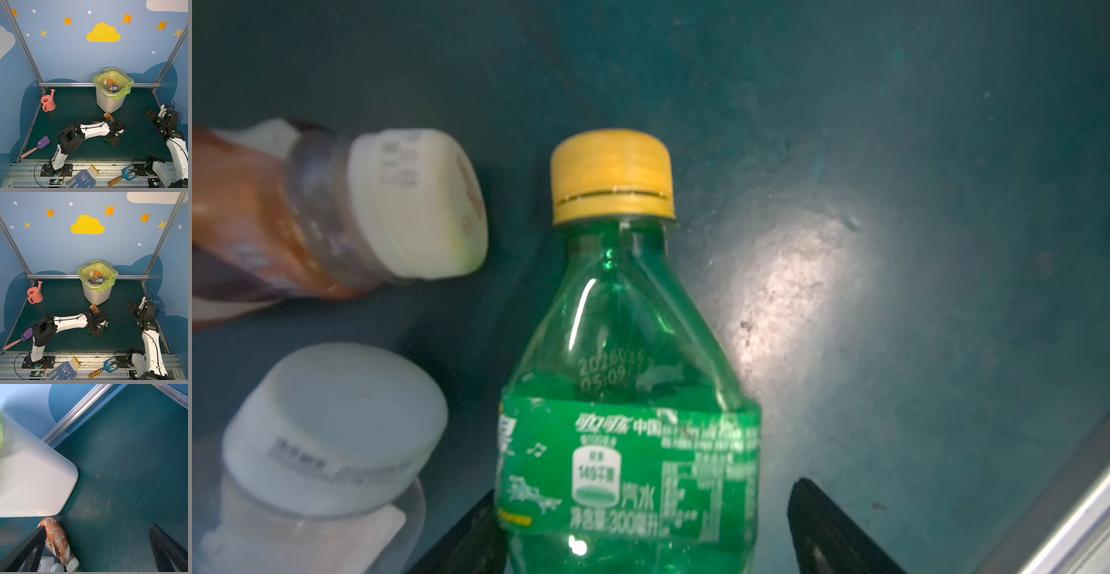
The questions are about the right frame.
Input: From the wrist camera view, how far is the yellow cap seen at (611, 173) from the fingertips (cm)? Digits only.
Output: 8.2
